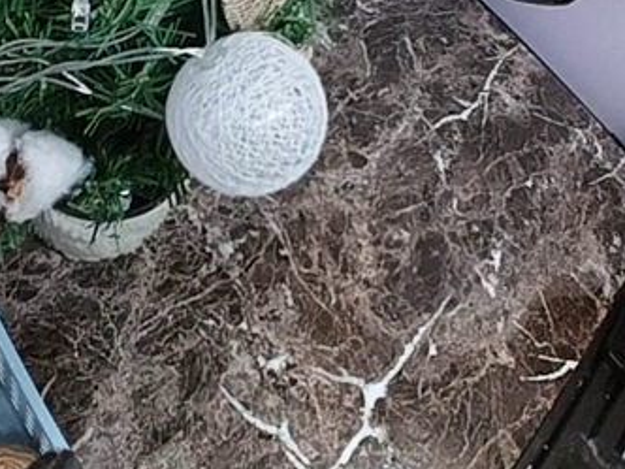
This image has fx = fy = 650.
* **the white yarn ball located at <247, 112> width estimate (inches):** 2.0
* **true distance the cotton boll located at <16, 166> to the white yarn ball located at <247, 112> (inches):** 3.4
